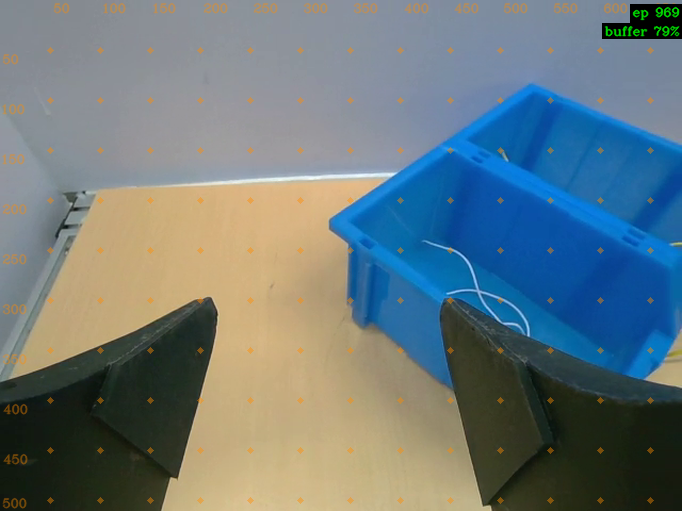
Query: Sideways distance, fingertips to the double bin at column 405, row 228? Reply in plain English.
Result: Maybe 6.4 cm to the right.
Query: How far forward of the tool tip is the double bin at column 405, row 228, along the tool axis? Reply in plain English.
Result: That'd be 18.9 cm.
